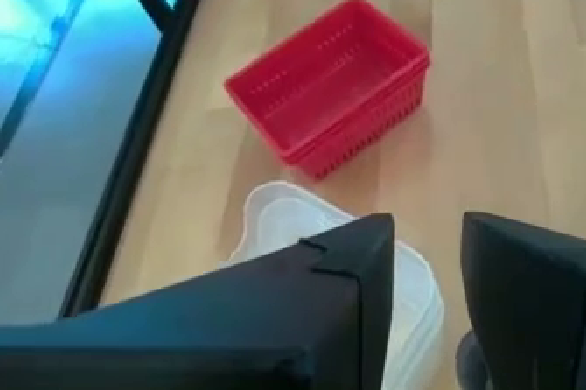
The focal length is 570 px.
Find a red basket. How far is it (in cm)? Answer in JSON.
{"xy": [329, 88], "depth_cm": 56.3}
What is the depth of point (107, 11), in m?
2.356
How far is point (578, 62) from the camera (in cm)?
54.0
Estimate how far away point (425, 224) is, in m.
0.466
